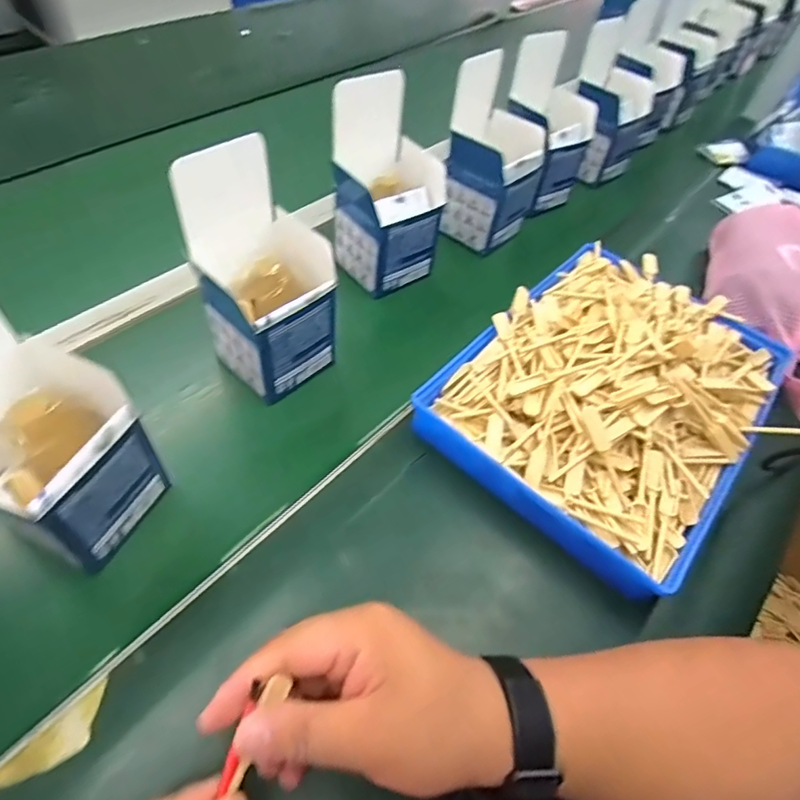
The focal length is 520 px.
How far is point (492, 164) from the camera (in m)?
0.543
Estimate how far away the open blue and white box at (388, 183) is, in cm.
52.9
